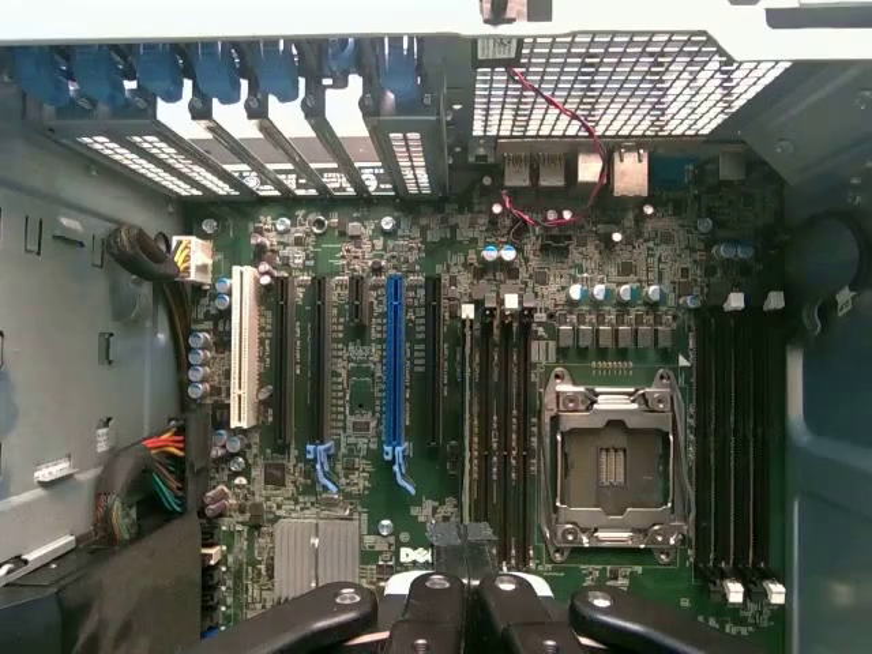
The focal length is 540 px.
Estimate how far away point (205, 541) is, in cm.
28.8
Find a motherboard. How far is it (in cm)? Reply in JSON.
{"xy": [428, 367], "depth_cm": 28.6}
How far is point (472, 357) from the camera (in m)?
0.290
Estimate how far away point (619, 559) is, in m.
0.286
